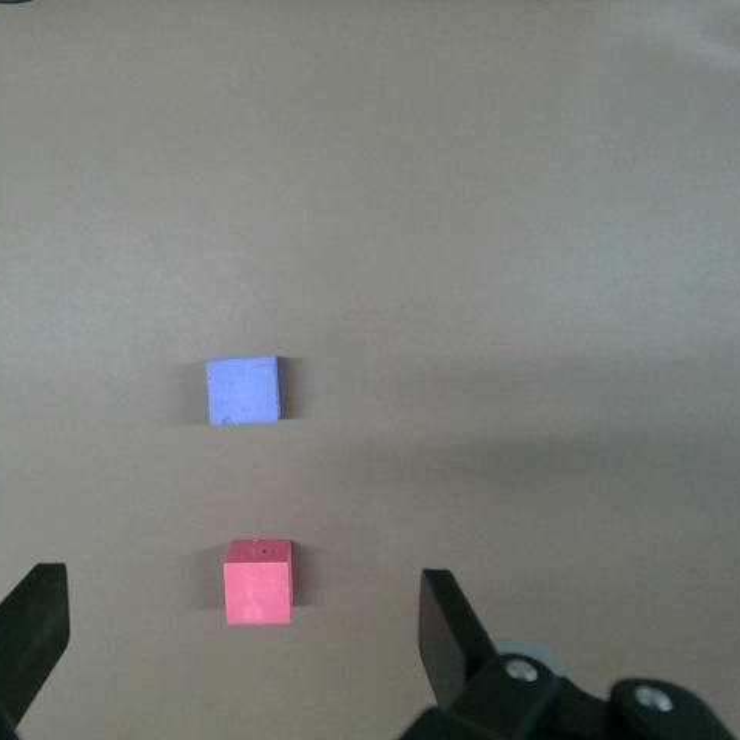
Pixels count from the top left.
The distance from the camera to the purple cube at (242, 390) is 533 mm.
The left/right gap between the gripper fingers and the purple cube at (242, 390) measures 26 mm left.
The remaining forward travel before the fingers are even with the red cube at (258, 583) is 371 mm.
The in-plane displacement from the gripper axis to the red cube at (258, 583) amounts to 13 mm left and 161 mm down.
